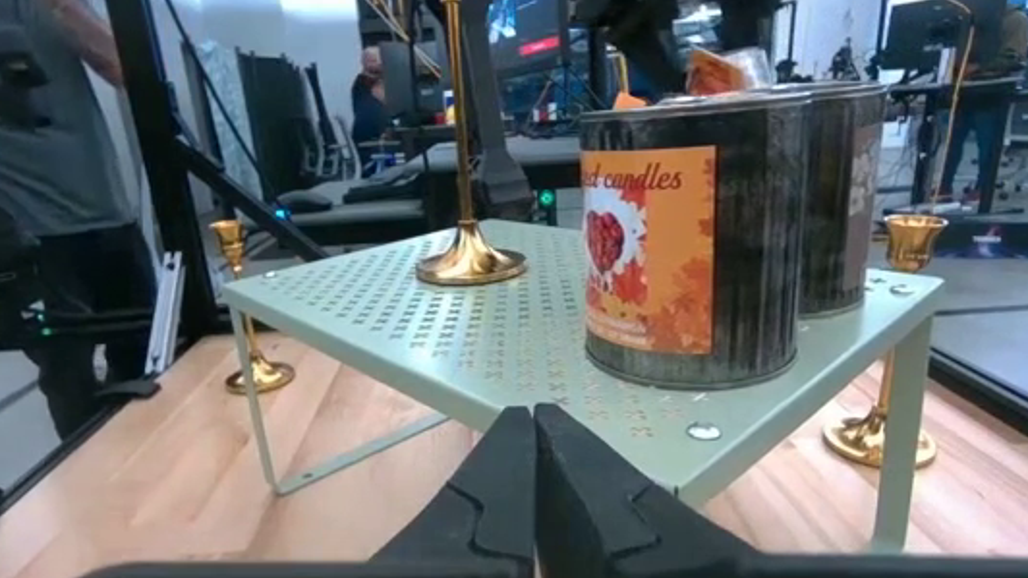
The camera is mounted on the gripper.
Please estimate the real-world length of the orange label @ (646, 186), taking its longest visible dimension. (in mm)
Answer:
63 mm
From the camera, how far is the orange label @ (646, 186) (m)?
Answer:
0.191 m
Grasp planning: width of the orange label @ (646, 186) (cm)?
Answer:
4.1 cm
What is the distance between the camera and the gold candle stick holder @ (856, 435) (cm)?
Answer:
43.7 cm
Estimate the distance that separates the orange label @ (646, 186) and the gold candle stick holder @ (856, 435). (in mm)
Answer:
347 mm
